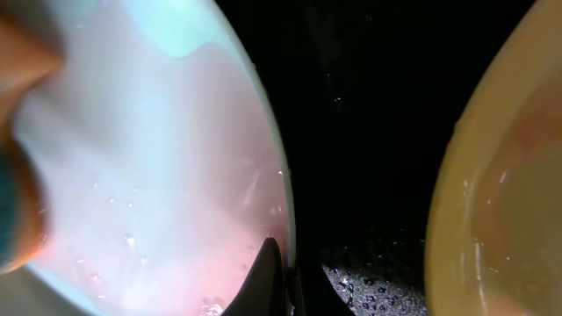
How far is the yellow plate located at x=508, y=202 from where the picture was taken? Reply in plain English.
The distance between the lens and the yellow plate located at x=508, y=202 is 7.3 cm.

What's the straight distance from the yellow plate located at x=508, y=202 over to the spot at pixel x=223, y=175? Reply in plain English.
The segment joining the yellow plate located at x=508, y=202 and the spot at pixel x=223, y=175 has a length of 8.5 cm.

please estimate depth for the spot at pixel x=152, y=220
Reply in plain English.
The distance between the lens and the spot at pixel x=152, y=220 is 11.7 cm.

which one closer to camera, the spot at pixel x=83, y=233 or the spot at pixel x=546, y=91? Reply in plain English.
Checking the spot at pixel x=83, y=233 against the spot at pixel x=546, y=91, the one with less depth is the spot at pixel x=546, y=91.

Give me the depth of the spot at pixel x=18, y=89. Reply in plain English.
The spot at pixel x=18, y=89 appears at a camera distance of 12.4 cm.

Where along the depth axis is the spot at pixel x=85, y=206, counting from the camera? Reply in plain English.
Relative to the camera, the spot at pixel x=85, y=206 sits at a depth of 12.8 cm.

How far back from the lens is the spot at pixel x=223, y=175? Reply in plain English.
The spot at pixel x=223, y=175 lies at roughly 10.3 cm from the camera.

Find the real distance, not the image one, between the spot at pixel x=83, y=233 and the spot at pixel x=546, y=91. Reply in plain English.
distance from the spot at pixel x=83, y=233 to the spot at pixel x=546, y=91 is roughly 17.5 cm

